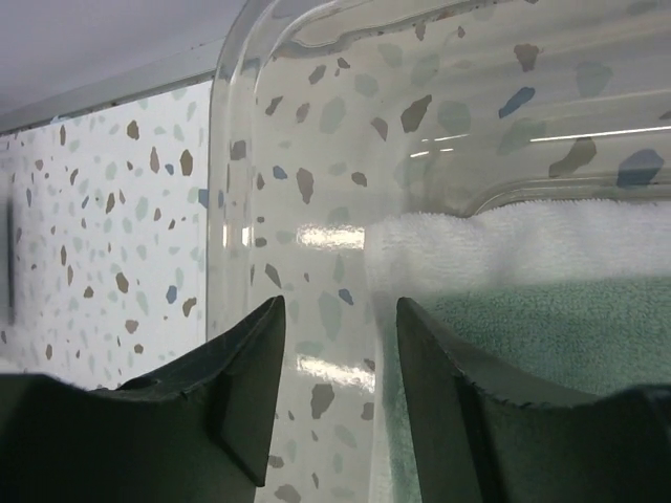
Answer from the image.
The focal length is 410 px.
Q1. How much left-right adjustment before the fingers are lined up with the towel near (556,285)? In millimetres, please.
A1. The off-center distance of the towel near (556,285) from the gripper centerline is 72mm to the right.

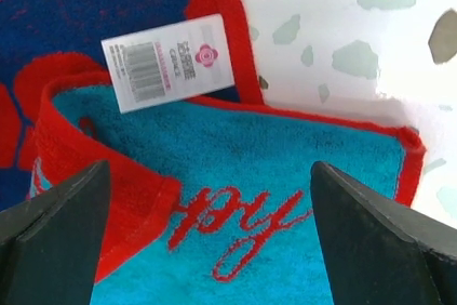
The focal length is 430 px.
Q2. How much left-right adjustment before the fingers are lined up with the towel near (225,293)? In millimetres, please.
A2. The off-center distance of the towel near (225,293) from the gripper centerline is 7mm to the right.

